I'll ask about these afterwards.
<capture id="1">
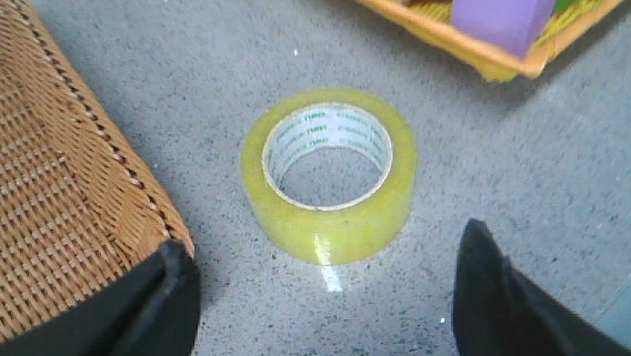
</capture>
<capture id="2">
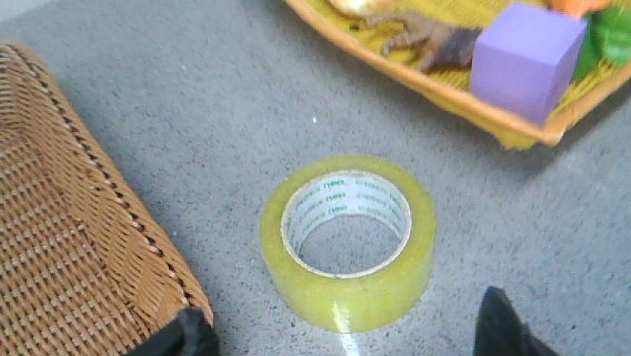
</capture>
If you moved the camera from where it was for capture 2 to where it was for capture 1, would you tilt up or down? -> Down
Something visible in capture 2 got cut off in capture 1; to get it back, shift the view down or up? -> Up
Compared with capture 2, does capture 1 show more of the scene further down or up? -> Down
